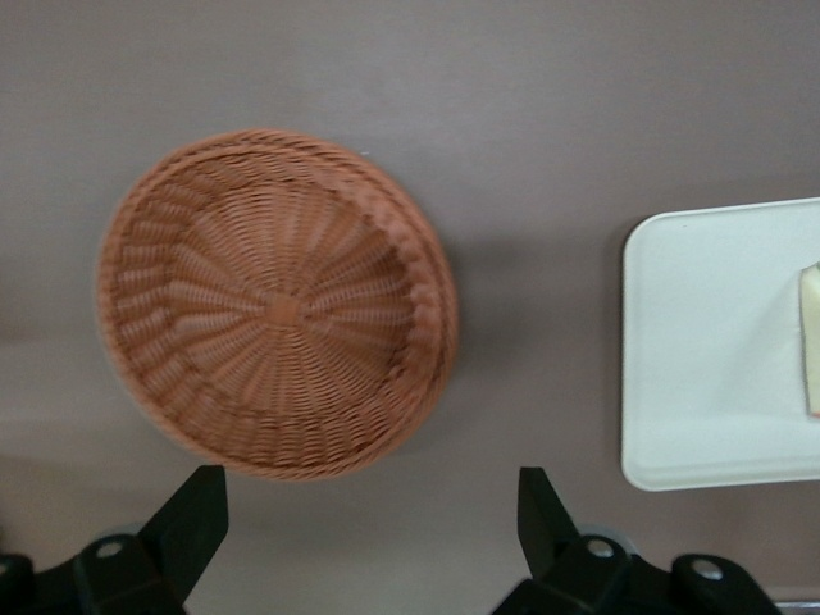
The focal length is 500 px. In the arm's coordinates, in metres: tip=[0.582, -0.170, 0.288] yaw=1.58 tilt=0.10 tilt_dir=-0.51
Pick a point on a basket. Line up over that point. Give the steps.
Basket: at (276, 301)
Where the gripper would land: (412, 297)
Error right in the image ~ -0.121 m
Error up in the image ~ -0.006 m
Image right, in the arm's axes = (cos(yaw), sin(yaw)) = (cos(1.58), sin(1.58)) = (-0.009, 1.000)
Image up, in the arm's axes = (-sin(yaw), cos(yaw)) = (-1.000, -0.009)
Move = error right * image right + error up * image up = -0.121 * (-0.009, 1.000) + (-0.006) * (-1.000, -0.009) = (0.007, -0.121) m
New position = tip + move = (0.582, -0.170) + (0.007, -0.121) = (0.589, -0.291) m
Distance to move = sqrt(0.007**2 + (-0.121)**2) = 0.121 m
Lined up before the move (within 0.02 m)? 0.121 >= 0.02, so no
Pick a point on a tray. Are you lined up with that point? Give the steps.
Tray: at (719, 347)
Where the gripper would land: (412, 297)
Error right in the image ~ 0.275 m
Error up in the image ~ -0.054 m
Image right, in the arm's axes = (cos(yaw), sin(yaw)) = (cos(1.58), sin(1.58)) = (-0.009, 1.000)
Image up, in the arm's axes = (-sin(yaw), cos(yaw)) = (-1.000, -0.009)
Move = error right * image right + error up * image up = 0.275 * (-0.009, 1.000) + (-0.054) * (-1.000, -0.009) = (0.052, 0.275) m
New position = tip + move = (0.582, -0.170) + (0.052, 0.275) = (0.634, 0.105) m
Distance to move = sqrt(0.052**2 + 0.275**2) = 0.280 m
Lined up (within 0.02 m)? 0.280 >= 0.02, so no
